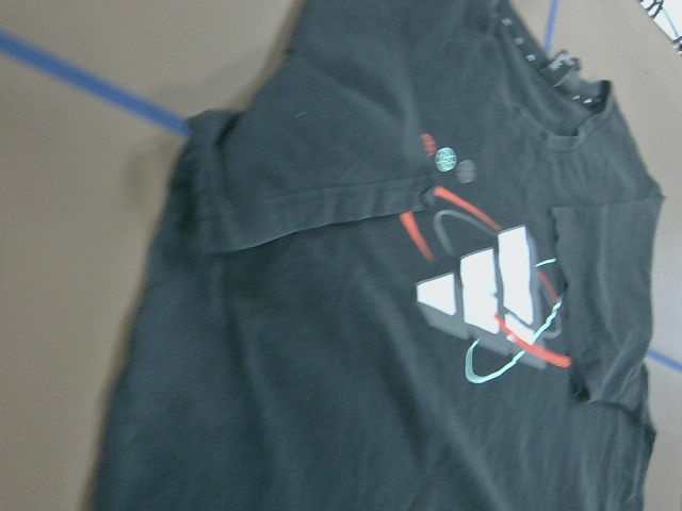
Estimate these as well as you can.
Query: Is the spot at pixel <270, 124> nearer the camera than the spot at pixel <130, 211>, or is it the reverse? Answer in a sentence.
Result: In the comparison between the spot at pixel <270, 124> and the spot at pixel <130, 211>, the closer to the camera is the spot at pixel <130, 211>.
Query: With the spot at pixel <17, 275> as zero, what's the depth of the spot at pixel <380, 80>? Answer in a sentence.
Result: The additional distance from the camera to the spot at pixel <380, 80>, beyond the spot at pixel <17, 275>, is 12.2 cm.
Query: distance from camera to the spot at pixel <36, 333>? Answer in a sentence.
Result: The estimated depth of the spot at pixel <36, 333> from the camera is 22.6 cm.
